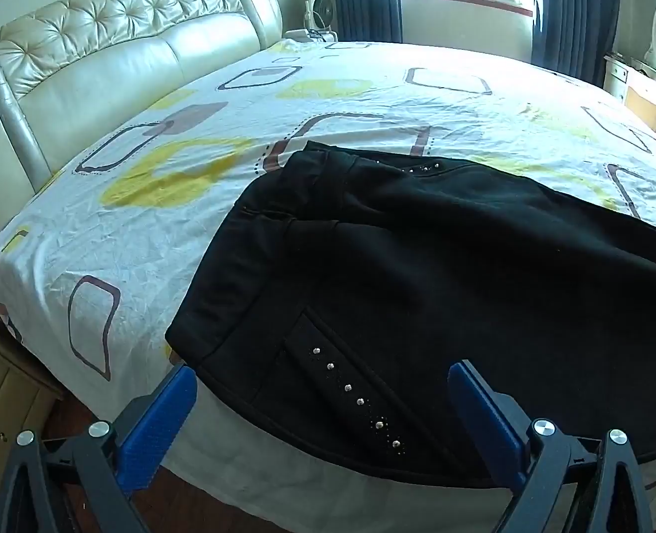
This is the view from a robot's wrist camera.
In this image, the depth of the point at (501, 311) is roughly 0.181 metres.
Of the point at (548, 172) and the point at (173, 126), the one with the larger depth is the point at (173, 126).
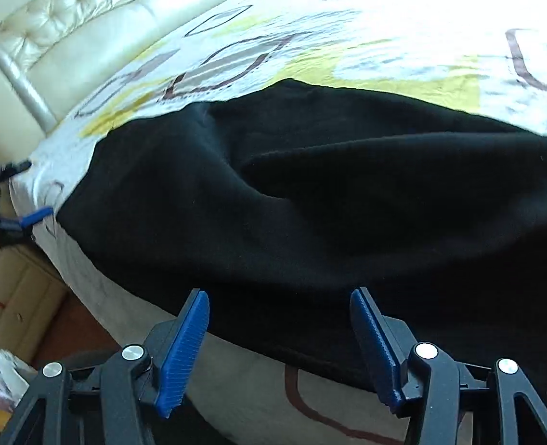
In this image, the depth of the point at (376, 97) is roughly 0.207 metres.
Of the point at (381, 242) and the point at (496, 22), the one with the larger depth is the point at (496, 22).
